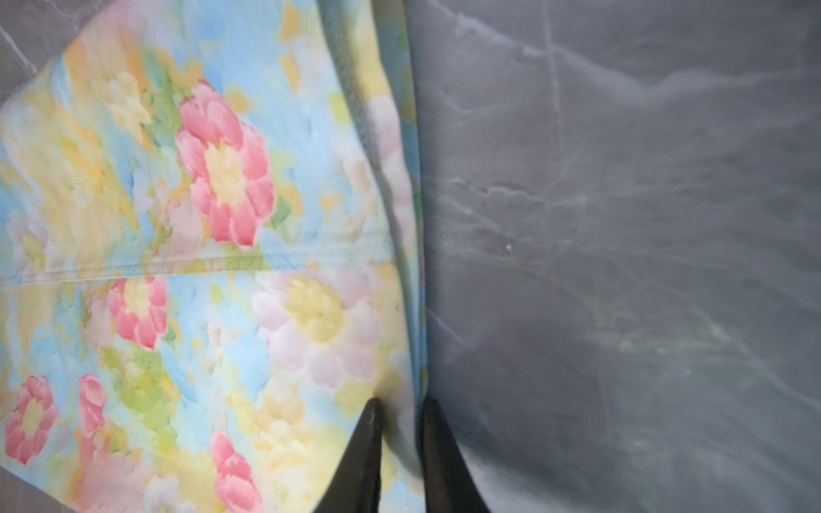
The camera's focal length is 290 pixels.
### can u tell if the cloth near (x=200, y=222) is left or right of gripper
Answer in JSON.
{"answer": "left"}

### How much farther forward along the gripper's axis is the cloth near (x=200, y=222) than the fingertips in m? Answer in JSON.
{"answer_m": 0.041}

